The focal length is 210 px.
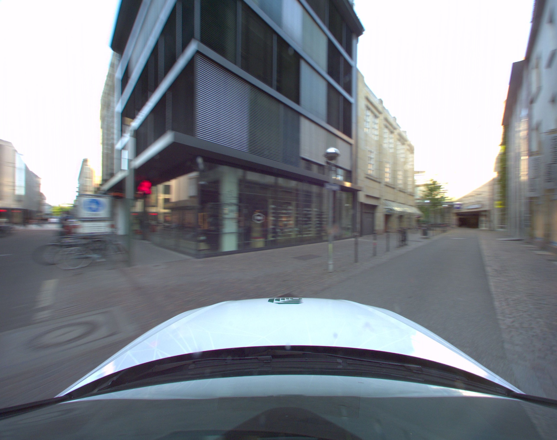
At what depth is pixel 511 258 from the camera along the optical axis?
7972 millimetres

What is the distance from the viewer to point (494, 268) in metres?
6.41

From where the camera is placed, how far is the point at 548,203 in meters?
10.6

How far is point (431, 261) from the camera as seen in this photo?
7656mm

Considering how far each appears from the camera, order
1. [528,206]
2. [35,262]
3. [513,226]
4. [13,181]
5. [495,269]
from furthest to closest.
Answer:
[13,181] > [513,226] > [528,206] > [35,262] > [495,269]

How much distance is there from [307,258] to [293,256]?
67 centimetres

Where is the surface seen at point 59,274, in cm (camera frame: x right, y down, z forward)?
(-604, 148, 564)

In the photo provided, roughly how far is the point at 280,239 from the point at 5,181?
65.8m

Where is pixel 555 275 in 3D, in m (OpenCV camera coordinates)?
(7.22, 1.47, 5.51)

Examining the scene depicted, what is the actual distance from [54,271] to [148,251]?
335 centimetres

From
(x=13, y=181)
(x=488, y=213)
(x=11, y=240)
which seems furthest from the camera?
(x=13, y=181)

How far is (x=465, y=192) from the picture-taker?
40.3 m

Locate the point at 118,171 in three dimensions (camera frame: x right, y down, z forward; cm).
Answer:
(-1455, -418, 1849)

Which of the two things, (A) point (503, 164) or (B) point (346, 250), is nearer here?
(B) point (346, 250)

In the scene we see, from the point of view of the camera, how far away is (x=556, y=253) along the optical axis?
8.71m

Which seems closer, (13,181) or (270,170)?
(270,170)

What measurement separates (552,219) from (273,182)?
46.6ft

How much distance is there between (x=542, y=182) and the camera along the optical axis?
28.0 feet

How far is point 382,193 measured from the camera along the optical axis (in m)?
22.1

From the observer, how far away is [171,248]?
9865mm

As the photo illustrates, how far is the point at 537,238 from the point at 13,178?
80.3 meters

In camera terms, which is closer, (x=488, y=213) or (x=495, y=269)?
(x=495, y=269)

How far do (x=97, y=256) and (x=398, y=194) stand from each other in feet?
93.6
